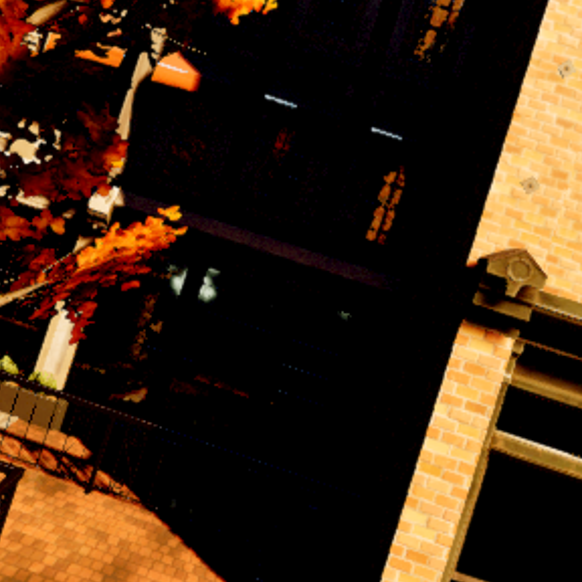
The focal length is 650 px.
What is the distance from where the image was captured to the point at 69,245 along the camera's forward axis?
10.3 m

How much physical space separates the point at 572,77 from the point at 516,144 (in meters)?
0.82

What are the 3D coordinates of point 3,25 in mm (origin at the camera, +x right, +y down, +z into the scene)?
(-1663, -1545, 3449)

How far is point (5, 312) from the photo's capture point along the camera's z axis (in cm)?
1035

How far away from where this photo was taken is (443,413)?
6159mm

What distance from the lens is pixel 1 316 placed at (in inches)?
407

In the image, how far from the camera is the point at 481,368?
614 centimetres

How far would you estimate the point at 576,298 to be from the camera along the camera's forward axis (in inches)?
253

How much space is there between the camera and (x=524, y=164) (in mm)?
6079

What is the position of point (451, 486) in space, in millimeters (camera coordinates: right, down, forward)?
(1412, 1685, 6206)

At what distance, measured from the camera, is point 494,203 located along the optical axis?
6.10 meters

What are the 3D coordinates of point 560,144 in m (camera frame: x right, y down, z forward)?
(2.48, -1.41, 6.07)
